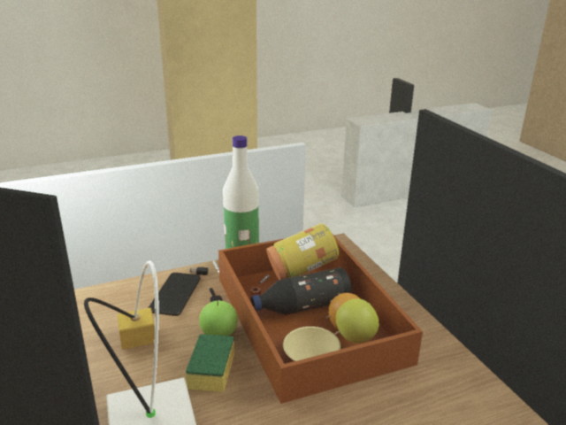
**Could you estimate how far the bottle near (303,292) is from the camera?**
108.6 cm.

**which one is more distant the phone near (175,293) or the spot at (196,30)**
The spot at (196,30).

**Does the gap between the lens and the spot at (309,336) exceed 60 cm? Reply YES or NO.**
YES.

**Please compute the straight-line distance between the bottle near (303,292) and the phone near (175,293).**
27.4 cm.

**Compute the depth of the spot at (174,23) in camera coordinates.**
254.0 cm.

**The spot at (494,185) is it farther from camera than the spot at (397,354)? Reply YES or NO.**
YES.

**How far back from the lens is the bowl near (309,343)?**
103.4 cm.

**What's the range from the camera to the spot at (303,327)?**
108.2 cm.

